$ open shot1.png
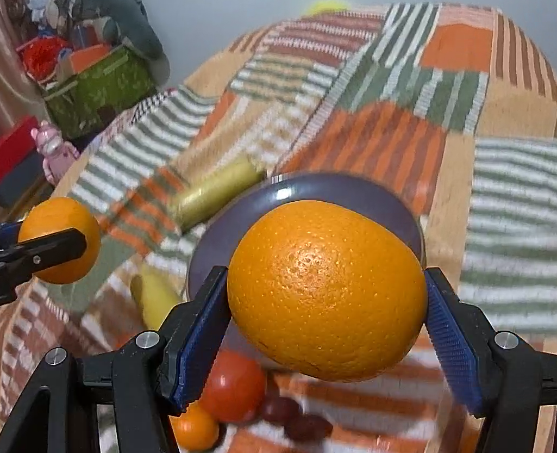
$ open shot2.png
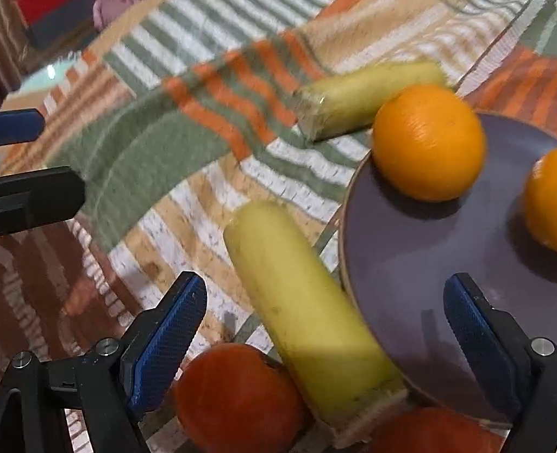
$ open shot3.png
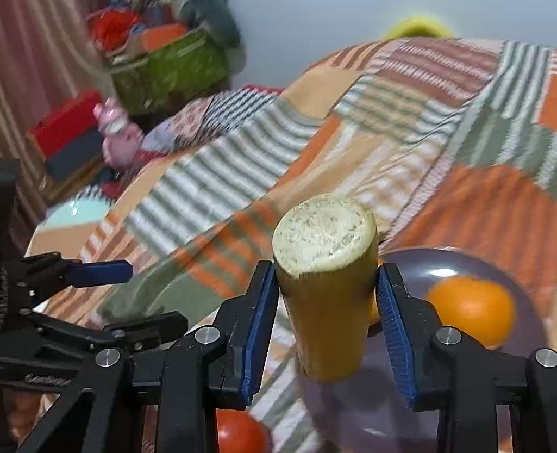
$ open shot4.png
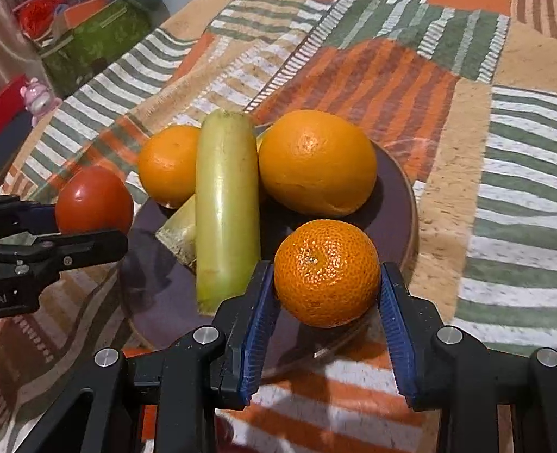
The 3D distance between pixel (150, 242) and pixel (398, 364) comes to 0.193 m.
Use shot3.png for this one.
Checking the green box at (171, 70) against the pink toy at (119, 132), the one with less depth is the pink toy.
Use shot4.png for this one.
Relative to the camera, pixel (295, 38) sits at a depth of 0.329 m.
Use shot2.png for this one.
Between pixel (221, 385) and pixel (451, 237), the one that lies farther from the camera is pixel (451, 237).
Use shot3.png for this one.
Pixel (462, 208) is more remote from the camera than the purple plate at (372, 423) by 0.109 m.
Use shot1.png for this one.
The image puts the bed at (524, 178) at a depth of 0.259 m.
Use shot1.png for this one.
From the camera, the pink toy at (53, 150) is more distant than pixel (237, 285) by 0.743 m.
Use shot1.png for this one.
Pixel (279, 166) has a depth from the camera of 0.375 m.
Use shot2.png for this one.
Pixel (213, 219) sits 0.187 m from the camera.
